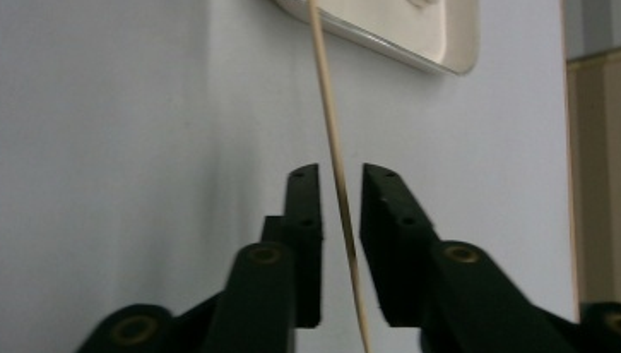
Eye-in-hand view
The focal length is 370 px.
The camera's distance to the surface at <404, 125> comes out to 7.7 inches.
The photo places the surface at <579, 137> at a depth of 42.7 inches.
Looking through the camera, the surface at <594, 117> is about 41.6 inches away.
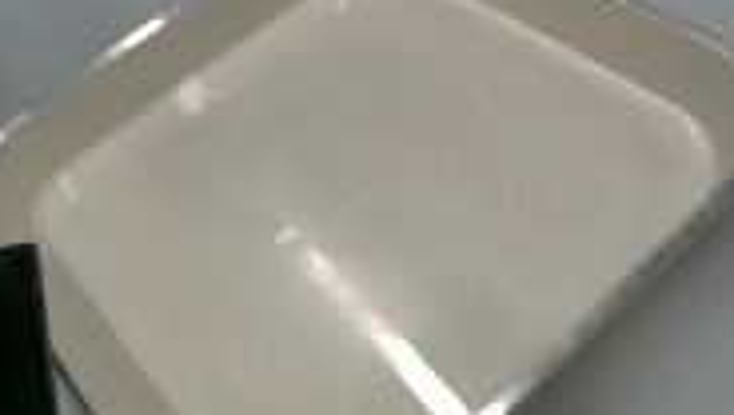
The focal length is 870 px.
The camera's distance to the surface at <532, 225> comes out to 7.4 inches.
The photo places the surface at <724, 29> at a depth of 8.5 inches.
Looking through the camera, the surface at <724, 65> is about 7.3 inches away.
